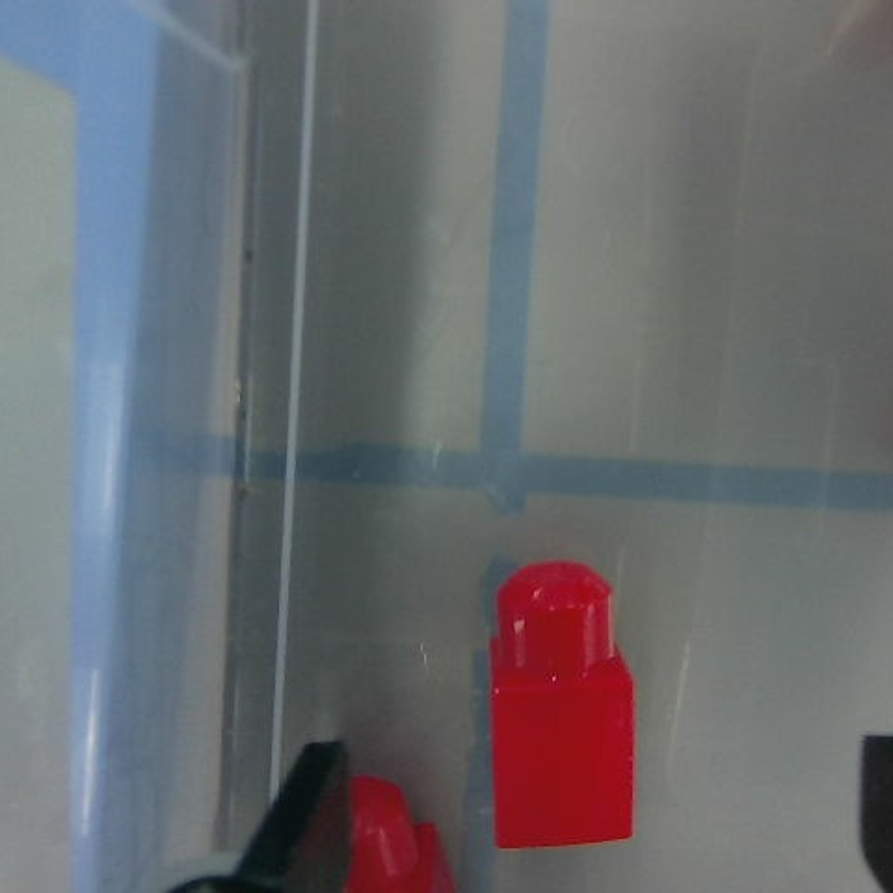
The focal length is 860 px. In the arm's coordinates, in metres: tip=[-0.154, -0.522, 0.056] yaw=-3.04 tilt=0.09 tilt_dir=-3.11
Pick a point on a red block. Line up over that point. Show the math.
Red block: at (562, 696)
Going straight down, the gripper lands at: (583, 709)
Offset right in the image ≈ -0.005 m
Offset up in the image ≈ 0.003 m
Image right, in the arm's axes = (cos(yaw), sin(yaw)) = (cos(-3.04), sin(-3.04)) = (-0.995, -0.101)
Image up, in the arm's axes = (-sin(yaw), cos(yaw)) = (0.101, -0.995)
Move = offset right · image right + offset up · image up = -0.005 · (-0.995, -0.101) + 0.003 · (0.101, -0.995) = (0.005, -0.002) m
Target = tip + move = (-0.154, -0.522) + (0.005, -0.002) = (-0.149, -0.524) m
Length of the move = √(0.005² + (-0.002)²) = 0.005 m
Lined up already (within 0.02 m)? 0.005 < 0.02, so yes
